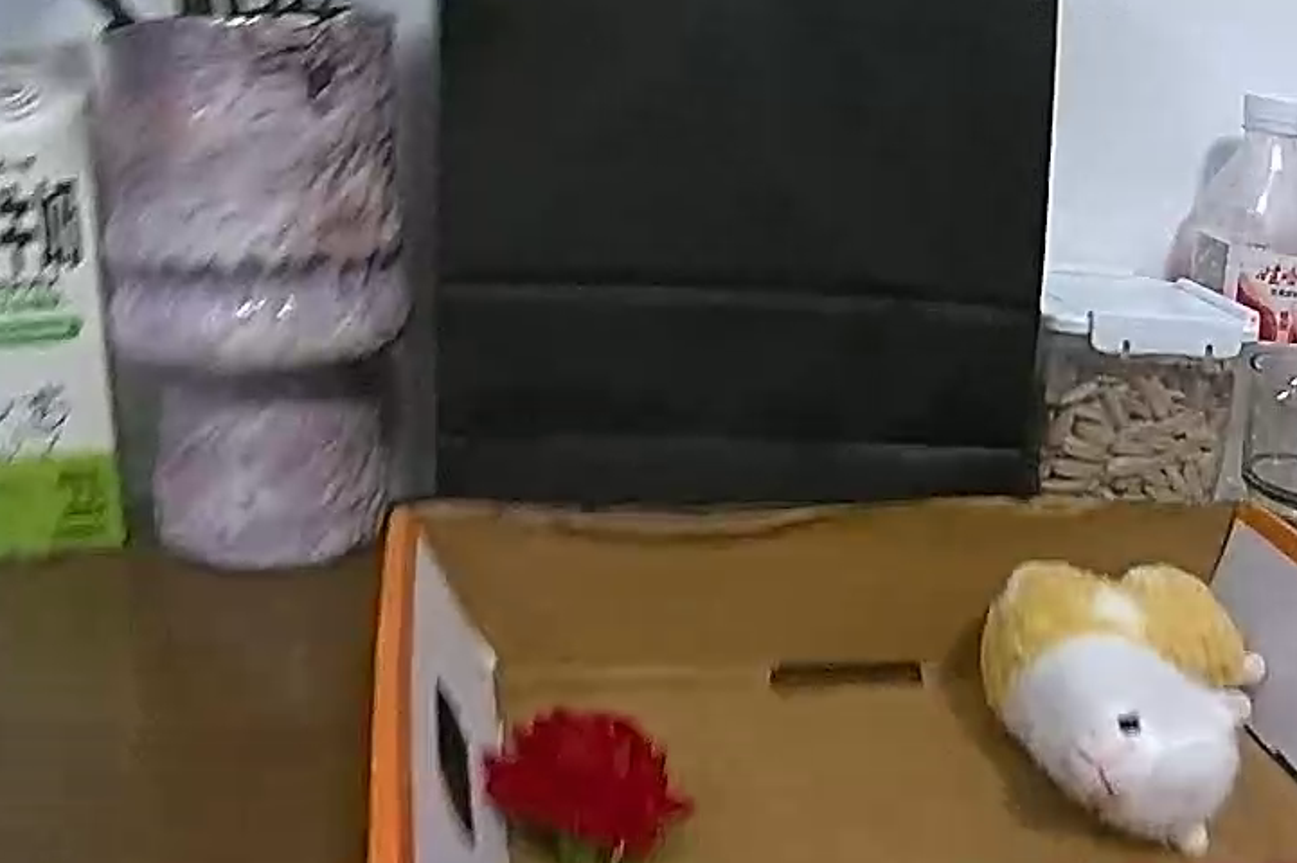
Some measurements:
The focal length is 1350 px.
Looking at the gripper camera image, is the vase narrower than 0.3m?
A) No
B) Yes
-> B
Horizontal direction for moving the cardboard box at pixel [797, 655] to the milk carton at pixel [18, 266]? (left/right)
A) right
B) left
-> B
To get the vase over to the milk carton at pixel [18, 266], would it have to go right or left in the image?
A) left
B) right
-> A
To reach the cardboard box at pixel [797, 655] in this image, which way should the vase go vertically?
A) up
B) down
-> B
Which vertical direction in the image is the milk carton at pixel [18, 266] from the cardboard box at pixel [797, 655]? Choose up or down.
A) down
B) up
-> B
